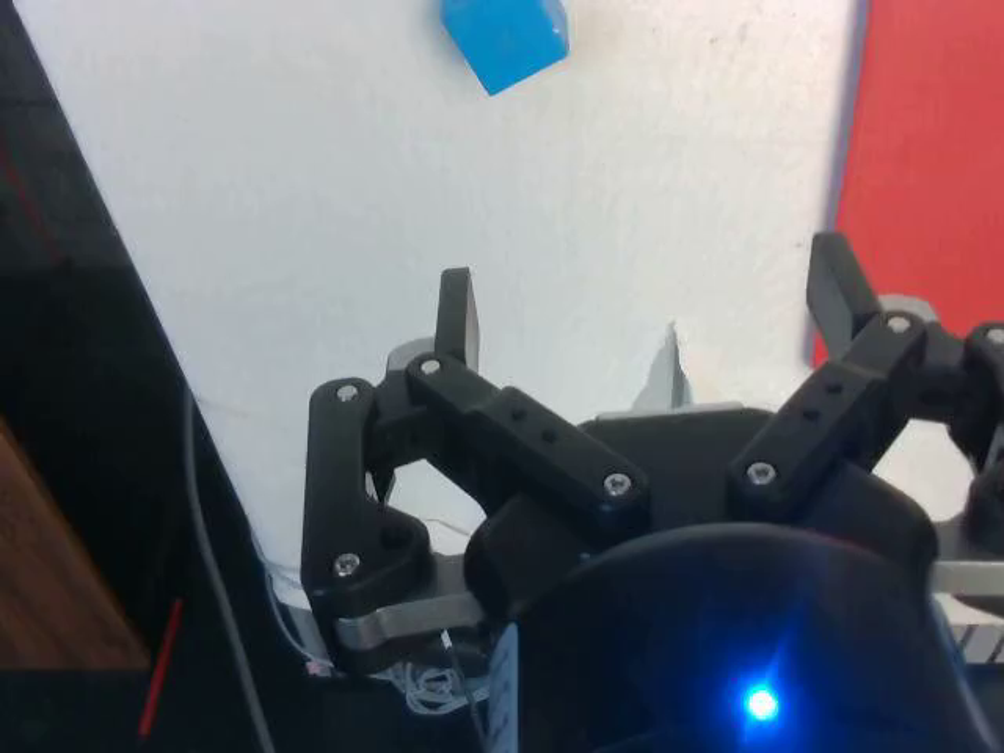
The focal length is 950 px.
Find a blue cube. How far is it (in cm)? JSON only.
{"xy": [502, 38], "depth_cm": 48.8}
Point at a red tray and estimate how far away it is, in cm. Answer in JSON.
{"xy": [926, 141], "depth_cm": 57.6}
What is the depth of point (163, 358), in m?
1.824
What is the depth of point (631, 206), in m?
0.619
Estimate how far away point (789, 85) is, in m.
0.556
